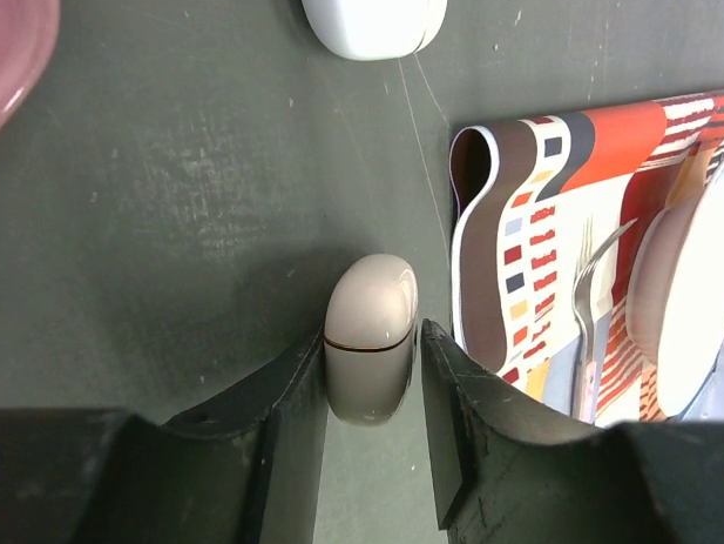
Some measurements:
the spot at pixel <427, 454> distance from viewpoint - 8.3 inches
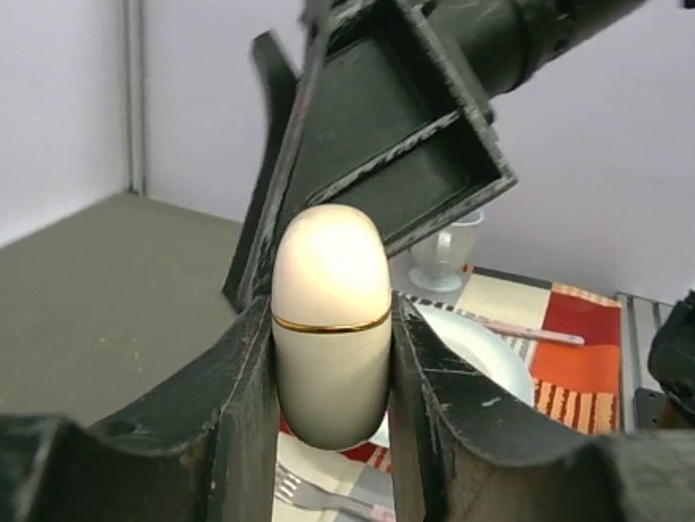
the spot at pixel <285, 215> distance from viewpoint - 6.6 inches
